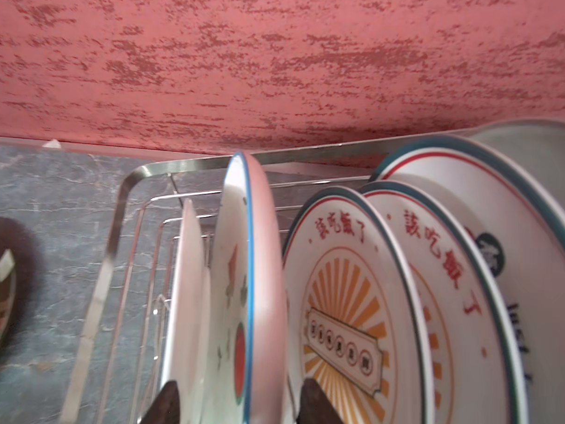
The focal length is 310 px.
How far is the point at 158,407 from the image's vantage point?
0.076m

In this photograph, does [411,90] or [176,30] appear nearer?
[176,30]

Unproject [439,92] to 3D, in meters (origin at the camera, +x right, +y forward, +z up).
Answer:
(0.135, 0.306, 0.099)

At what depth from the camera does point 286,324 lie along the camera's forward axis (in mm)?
86

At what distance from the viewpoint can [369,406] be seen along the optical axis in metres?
0.156

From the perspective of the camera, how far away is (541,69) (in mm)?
279

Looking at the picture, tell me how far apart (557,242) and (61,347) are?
0.372 m

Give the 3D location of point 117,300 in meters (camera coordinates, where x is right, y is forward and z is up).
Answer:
(-0.176, 0.308, -0.088)

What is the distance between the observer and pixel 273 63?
0.301m

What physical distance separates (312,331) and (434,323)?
3.68 inches

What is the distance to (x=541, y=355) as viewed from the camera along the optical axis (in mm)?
108

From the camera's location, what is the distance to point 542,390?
0.351 feet

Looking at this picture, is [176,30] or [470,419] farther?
[176,30]

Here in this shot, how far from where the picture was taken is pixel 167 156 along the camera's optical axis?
0.407 m

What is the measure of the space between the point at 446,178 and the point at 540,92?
213 millimetres

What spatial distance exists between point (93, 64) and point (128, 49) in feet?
0.184

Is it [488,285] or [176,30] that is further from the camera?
[176,30]
